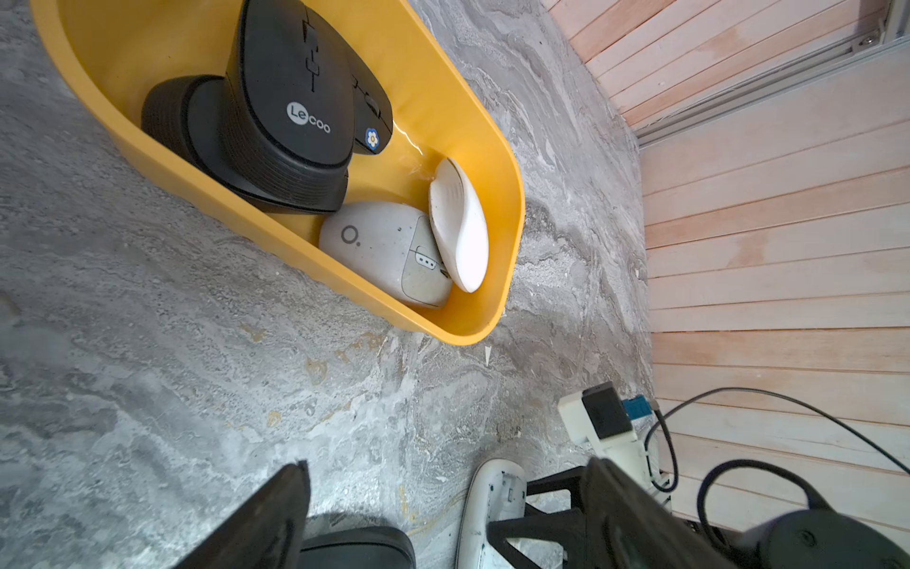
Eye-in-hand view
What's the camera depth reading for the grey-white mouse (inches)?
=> Around 7.9 inches.
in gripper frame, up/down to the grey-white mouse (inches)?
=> 1.0 inches up.
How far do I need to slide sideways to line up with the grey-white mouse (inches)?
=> 1.7 inches left.
